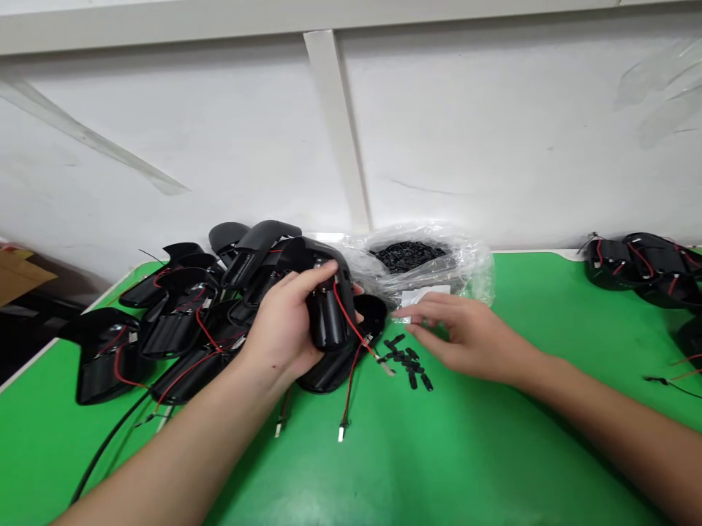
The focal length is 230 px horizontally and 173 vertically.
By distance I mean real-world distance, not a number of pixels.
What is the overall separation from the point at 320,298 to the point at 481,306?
152mm

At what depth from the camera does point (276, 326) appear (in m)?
0.183

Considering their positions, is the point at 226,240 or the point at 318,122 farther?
the point at 226,240

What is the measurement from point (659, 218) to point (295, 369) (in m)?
0.630

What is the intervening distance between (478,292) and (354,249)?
19.1cm

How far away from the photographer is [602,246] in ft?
0.995

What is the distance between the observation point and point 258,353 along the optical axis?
18.3cm

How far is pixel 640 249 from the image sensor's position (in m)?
0.287

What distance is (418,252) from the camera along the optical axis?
0.369m

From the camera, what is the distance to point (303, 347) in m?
0.199

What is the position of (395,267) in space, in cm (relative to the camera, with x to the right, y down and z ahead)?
(6.8, 0.8, 33.9)

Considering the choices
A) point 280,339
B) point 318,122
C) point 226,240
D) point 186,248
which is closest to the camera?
point 280,339

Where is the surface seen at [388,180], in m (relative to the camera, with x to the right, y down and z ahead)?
(0.053, -0.151, 0.313)

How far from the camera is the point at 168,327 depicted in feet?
1.023

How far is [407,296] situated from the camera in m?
0.294

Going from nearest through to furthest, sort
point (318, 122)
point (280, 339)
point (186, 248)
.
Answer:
point (280, 339) < point (318, 122) < point (186, 248)

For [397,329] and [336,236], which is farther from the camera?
[336,236]

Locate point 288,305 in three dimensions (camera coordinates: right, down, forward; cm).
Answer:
(-4.6, 4.3, 18.7)

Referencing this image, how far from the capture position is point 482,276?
297 mm

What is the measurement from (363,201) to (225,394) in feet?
0.995

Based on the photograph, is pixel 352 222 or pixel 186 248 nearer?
pixel 352 222

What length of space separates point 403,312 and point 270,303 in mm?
130

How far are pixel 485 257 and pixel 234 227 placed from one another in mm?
367
